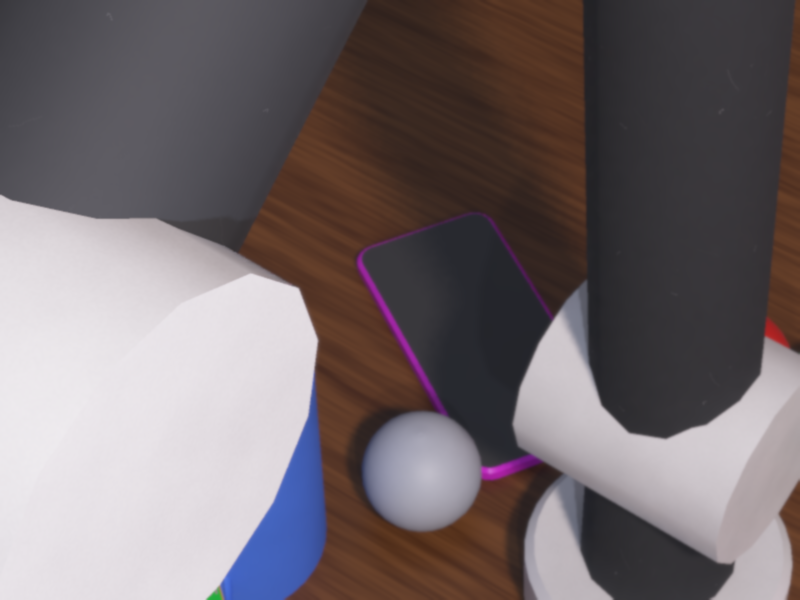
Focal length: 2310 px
> closer one? the spot at pixel (286, 357) / the phone at pixel (463, 326)
That's the spot at pixel (286, 357).
> closer one? the ball at pixel (421, 471) / the spot at pixel (224, 158)
That's the spot at pixel (224, 158).
> closer one? the spot at pixel (704, 167) / the spot at pixel (659, 426)
That's the spot at pixel (704, 167).
> closer one? the spot at pixel (587, 6) / the spot at pixel (525, 540)
That's the spot at pixel (587, 6).
> What depth would a depth sensor at the camera report for the spot at pixel (433, 489)?
101.3 centimetres.
> Based on this photo, what's the distance between the phone at pixel (463, 326) and the ball at pixel (421, 471)?
It's about 12.4 centimetres.
> What's the as-the-crow-flies distance from the spot at pixel (704, 167) to the spot at pixel (659, 426)?
Somewhere around 15.5 centimetres.
> Now find how far the spot at pixel (224, 158) is from the spot at pixel (433, 489).
Estimated: 59.9 centimetres.
